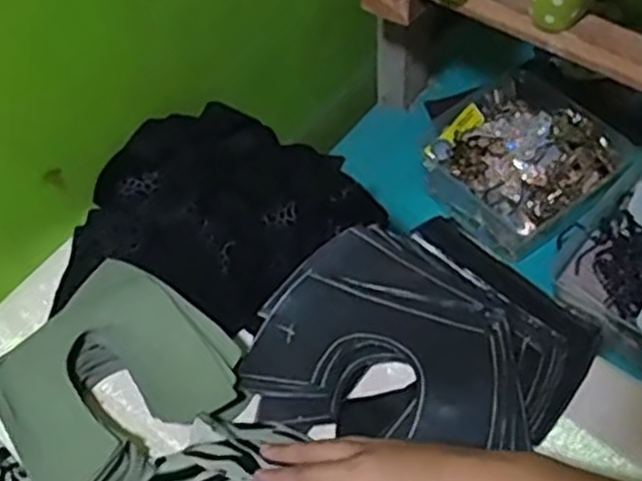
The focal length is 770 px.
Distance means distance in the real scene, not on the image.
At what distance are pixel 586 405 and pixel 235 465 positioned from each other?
0.248 meters

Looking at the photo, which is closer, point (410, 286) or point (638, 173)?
point (410, 286)

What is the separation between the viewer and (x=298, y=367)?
1.835 ft

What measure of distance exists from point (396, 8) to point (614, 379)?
1.177ft

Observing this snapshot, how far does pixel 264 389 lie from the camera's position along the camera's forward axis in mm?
553

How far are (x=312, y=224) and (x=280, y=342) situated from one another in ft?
0.324

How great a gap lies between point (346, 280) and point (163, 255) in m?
0.148

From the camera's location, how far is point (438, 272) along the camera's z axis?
1.914 feet

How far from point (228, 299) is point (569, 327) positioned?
253 millimetres

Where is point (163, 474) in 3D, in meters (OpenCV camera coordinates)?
(-0.102, 0.151, 0.486)

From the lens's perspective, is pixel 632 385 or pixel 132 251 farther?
pixel 132 251

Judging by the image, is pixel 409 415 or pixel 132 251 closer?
pixel 409 415

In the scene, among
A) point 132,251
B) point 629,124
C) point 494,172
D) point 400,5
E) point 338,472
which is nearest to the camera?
point 338,472

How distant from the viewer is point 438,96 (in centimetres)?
92.7

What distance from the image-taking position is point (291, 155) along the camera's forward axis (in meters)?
0.635

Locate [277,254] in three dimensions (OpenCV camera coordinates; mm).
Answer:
(-34, 12, 596)

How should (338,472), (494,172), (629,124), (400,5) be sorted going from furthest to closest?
(629,124) → (494,172) → (400,5) → (338,472)

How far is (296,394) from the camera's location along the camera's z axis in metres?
0.550

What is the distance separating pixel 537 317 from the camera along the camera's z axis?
1.846ft

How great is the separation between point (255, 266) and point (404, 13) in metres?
0.268

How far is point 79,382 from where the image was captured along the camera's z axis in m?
0.570

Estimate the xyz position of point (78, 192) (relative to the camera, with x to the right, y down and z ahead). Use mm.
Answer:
(-201, -40, 631)

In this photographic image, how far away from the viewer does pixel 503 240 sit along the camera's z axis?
2.470 feet
